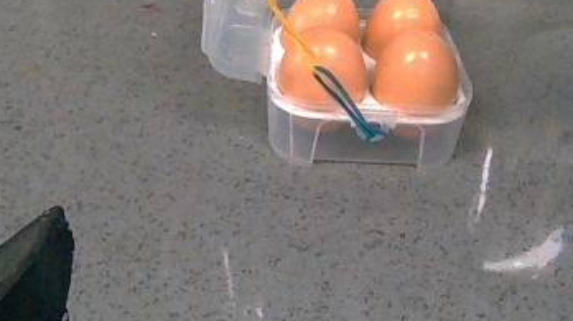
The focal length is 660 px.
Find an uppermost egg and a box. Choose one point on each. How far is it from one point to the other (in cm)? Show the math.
Uppermost egg: pixel (404, 9), depth ≈ 35.0 cm
Box: pixel (239, 27), depth ≈ 30.0 cm
Difference in the image plane ≈ 8.6 cm
Depth difference = 35.0 - 30.0 = 5.0 cm
Total distance = sqrt(difference in the image plane^2 + depth difference^2) = sqrt(8.6^2 + 5.0^2) = 9.9 cm
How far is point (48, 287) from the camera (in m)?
0.091
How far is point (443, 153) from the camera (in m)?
0.328
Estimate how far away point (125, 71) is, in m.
0.394
